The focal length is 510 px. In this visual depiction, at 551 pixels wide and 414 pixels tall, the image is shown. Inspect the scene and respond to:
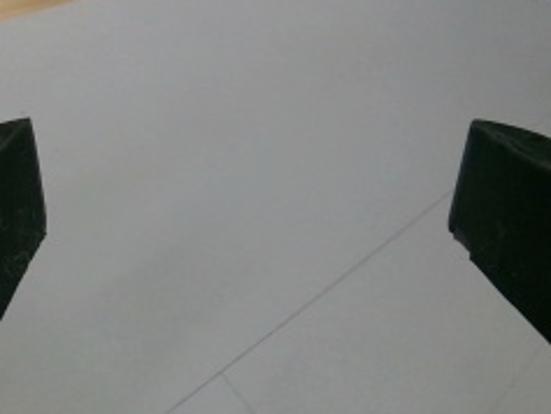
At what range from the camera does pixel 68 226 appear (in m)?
0.261

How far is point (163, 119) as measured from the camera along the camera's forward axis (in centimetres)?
32.7

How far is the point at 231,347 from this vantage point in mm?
243

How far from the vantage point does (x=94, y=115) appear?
31.5 cm

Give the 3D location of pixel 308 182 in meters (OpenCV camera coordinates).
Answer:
(0.019, -0.015, 0.321)

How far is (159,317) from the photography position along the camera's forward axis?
0.243 m

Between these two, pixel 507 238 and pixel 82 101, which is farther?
pixel 82 101

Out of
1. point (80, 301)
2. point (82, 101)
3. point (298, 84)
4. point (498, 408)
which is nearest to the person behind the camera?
point (80, 301)

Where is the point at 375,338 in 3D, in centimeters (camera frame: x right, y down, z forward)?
(4.9, 6.6, 26.5)

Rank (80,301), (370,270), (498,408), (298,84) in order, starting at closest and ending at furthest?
(80,301)
(498,408)
(370,270)
(298,84)

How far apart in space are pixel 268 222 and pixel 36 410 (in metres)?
0.153

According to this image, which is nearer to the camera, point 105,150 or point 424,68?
point 105,150

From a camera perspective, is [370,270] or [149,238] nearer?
[149,238]

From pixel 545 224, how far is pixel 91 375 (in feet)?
0.644

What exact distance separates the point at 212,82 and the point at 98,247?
0.523ft

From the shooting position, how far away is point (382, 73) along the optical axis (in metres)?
0.413

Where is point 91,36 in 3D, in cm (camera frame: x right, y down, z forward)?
(-13.9, -12.9, 36.4)

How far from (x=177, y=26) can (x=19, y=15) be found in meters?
0.122

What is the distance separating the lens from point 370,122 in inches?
14.66

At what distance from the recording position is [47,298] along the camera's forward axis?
0.234m

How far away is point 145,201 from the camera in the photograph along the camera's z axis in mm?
283

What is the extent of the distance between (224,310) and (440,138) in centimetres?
21.4

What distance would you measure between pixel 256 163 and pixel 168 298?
11.0 cm
